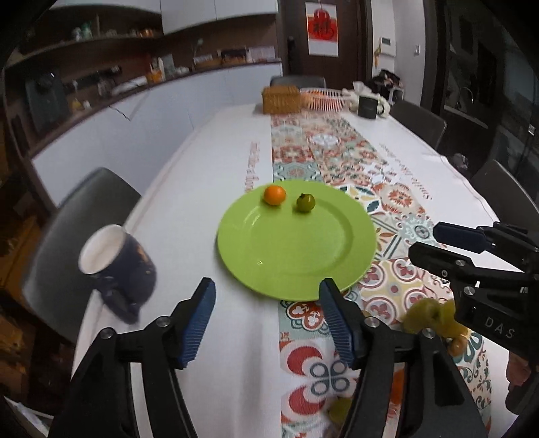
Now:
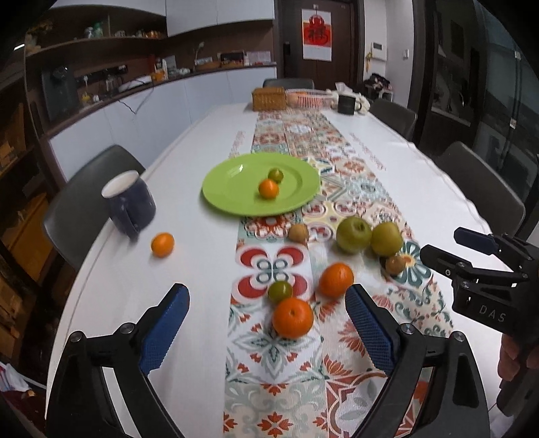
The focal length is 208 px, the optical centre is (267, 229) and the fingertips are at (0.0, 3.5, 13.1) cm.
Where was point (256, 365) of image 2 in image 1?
out of view
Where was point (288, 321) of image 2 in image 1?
out of view
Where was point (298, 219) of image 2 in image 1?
[355, 293]
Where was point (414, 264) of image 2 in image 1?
[469, 335]
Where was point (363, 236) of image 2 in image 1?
[438, 325]
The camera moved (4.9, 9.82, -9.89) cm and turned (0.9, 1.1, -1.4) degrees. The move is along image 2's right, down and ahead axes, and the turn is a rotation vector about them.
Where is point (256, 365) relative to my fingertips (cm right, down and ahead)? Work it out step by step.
In image 1: out of view, so can't triangulate
Depth ≈ 17.5 cm
Right of the camera ≈ -1.0 cm
Down from the camera ≈ 13.6 cm
Offset = (right, down, depth) - fingertips = (-1.0, 13.6, 17.5) - (0.0, 3.5, 13.1) = (-1.0, 10.1, 4.4) cm
Is that point where the fingertips would close? no
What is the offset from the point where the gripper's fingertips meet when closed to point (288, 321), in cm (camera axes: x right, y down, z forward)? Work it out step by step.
In image 1: out of view, so can't triangulate
Depth ≈ 17.8 cm
Right of the camera ≈ 2.0 cm
Down from the camera ≈ 8.5 cm
Offset = (right, down, depth) - fingertips = (2.0, 8.5, 17.8) - (0.0, 3.5, 13.1) = (2.0, 5.0, 4.7) cm
Is that point where the fingertips would close? no
